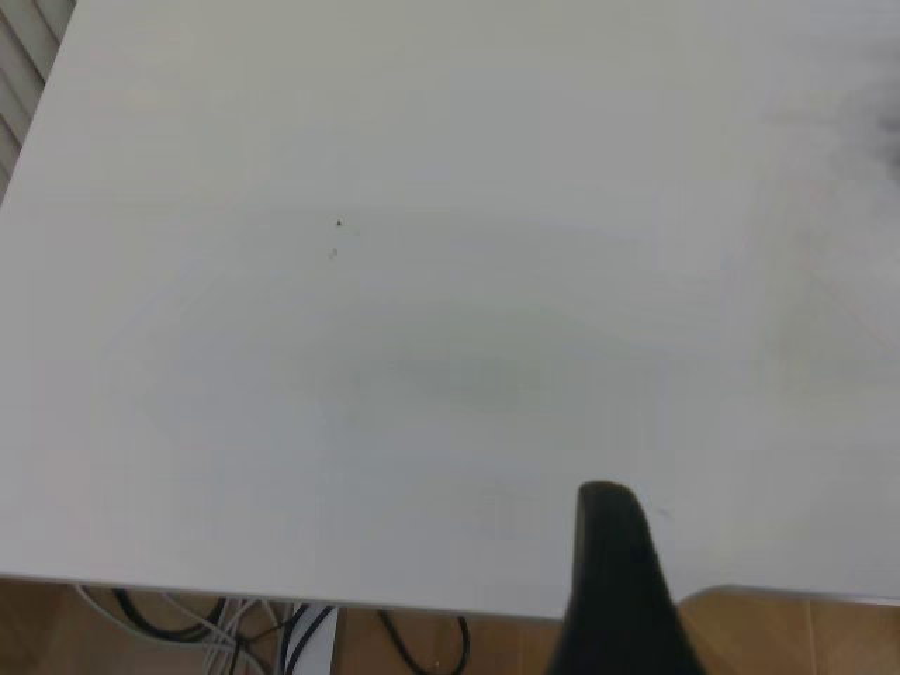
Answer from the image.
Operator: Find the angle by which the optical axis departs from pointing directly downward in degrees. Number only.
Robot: 26
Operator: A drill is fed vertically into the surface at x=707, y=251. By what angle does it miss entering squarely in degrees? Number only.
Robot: 0
